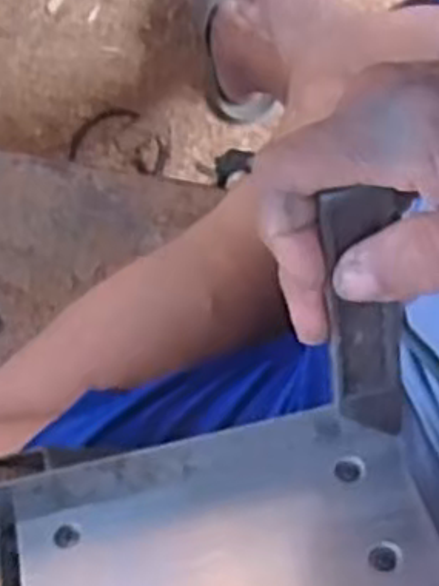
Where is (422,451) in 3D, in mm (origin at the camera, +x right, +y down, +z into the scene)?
(92, 71, 473)

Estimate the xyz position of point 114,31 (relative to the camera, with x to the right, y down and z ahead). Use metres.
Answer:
(-0.135, -0.339, 1.272)

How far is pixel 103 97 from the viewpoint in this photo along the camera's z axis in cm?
126.0

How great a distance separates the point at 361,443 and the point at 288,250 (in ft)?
0.359

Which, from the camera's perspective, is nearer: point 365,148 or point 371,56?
point 365,148

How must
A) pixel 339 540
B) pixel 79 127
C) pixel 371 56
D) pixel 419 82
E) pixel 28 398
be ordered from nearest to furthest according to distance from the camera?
1. pixel 419 82
2. pixel 339 540
3. pixel 28 398
4. pixel 371 56
5. pixel 79 127

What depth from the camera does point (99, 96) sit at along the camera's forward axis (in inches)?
49.61

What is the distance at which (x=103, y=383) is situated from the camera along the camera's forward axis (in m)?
0.505

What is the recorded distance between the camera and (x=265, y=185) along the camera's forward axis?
328 millimetres

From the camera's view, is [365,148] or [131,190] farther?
[131,190]

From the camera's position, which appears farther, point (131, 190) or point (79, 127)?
point (79, 127)

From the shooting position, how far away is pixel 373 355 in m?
0.383

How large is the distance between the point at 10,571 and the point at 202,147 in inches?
35.88

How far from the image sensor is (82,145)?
4.104ft

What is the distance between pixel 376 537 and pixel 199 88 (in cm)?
96.1

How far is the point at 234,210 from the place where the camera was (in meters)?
0.565

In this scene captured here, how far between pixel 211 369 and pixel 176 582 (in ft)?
0.464

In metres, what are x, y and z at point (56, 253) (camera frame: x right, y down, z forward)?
(-0.102, -0.025, 0.617)

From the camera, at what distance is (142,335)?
51.2 cm

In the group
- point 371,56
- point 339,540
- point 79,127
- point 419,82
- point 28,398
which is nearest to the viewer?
point 419,82

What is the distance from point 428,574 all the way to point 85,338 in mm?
213

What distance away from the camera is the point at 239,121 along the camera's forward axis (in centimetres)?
125.4

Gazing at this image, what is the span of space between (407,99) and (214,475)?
173mm
